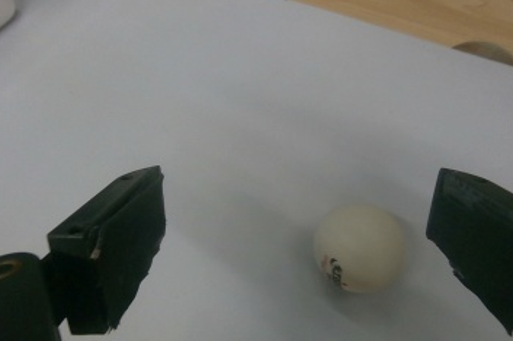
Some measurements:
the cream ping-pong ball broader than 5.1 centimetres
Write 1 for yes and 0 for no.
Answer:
0
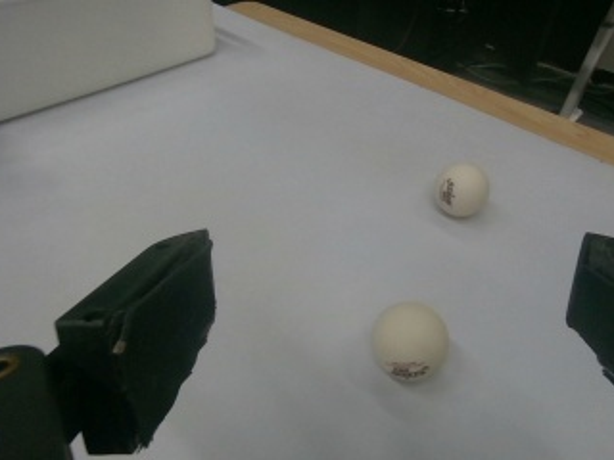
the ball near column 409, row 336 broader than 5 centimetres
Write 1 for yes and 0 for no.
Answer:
0
